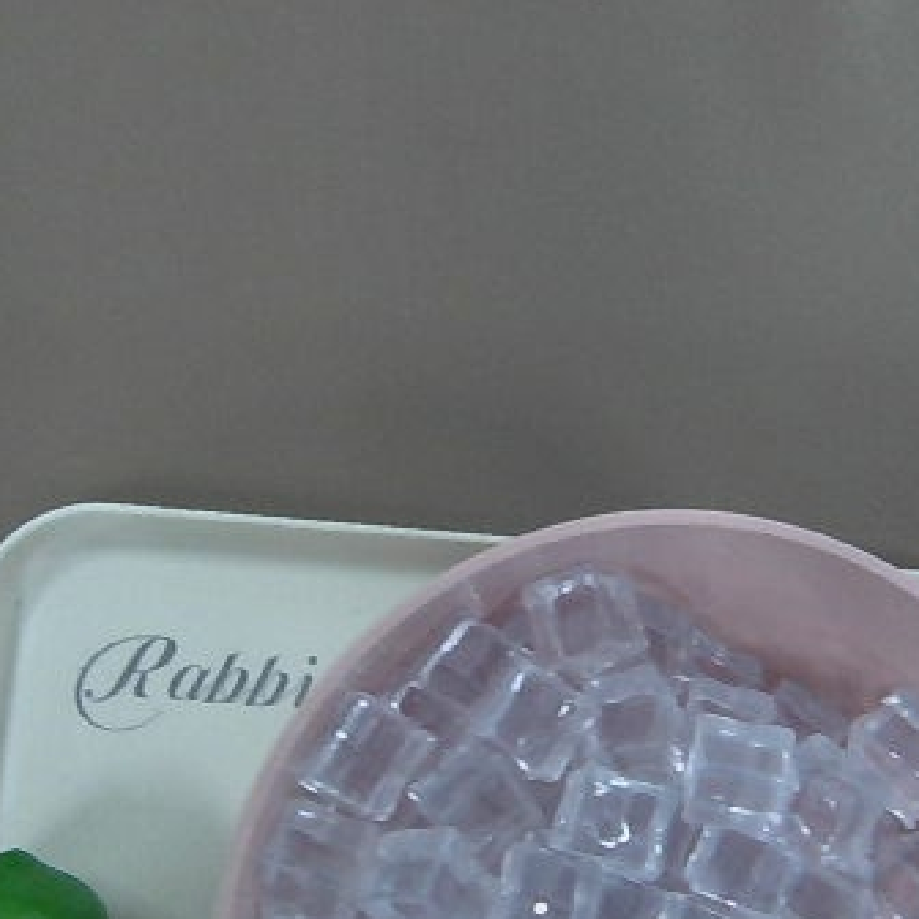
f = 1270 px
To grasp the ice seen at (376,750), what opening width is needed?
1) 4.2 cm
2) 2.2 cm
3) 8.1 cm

2) 2.2 cm

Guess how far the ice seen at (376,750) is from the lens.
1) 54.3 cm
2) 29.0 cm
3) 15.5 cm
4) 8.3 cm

2) 29.0 cm

